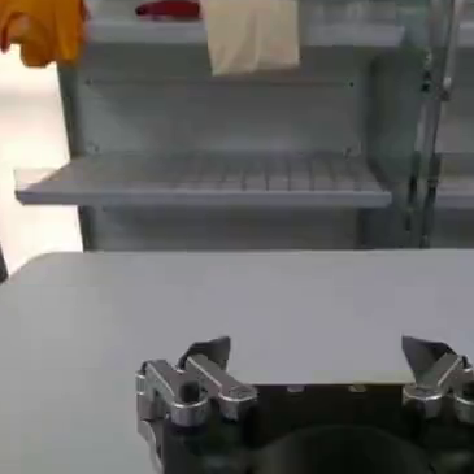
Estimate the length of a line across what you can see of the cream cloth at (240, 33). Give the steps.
Real span ≈ 18.7 cm
Opposite edges: (208, 35), (297, 32)
Apparent span = sqrt((297 - 208)^2 + (35 - 32)^2) = 89 px
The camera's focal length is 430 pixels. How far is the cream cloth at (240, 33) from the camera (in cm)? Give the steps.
Distance from the camera = focal length * real span / apparent span = 430 * 18.7 / 89 = 90.3 cm
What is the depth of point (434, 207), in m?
1.040
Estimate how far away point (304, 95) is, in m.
1.298
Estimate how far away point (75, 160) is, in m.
1.247
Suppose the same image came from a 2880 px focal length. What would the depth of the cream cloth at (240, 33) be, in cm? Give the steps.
Distance from the camera = focal length * real span / apparent span = 2880 * 18.7 / 89 = 605.1 cm
